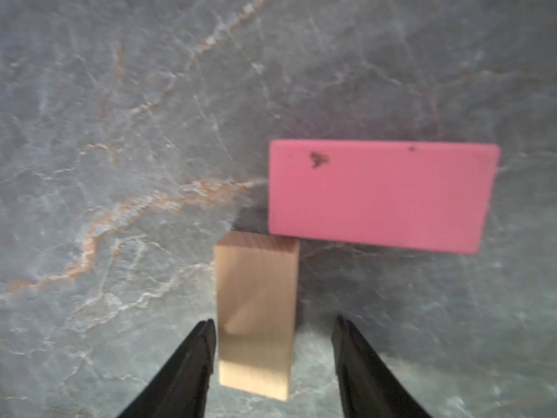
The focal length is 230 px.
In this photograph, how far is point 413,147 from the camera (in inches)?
2.53

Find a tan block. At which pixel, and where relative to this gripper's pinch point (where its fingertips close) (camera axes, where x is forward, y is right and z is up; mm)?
(255, 315), offset (-12, -6, 13)

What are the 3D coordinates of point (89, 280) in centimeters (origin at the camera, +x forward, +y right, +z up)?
(11.8, -9.7, -3.4)

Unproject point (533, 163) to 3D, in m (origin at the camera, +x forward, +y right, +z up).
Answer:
(0.073, 0.077, 0.013)

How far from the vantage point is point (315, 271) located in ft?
0.307

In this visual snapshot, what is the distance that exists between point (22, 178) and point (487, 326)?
8.18 inches

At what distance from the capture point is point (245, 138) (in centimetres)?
8.6

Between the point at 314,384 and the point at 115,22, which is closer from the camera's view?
the point at 115,22

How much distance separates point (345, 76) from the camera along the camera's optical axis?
0.075m

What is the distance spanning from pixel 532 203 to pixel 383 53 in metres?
0.063

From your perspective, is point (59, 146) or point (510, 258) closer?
point (510, 258)

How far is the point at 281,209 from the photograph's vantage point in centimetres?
7.5

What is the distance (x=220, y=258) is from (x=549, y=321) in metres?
0.114

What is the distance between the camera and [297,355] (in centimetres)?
10.5

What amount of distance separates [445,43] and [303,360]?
11.9 centimetres

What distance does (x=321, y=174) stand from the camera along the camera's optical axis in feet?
0.231

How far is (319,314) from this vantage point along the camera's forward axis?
9.8cm
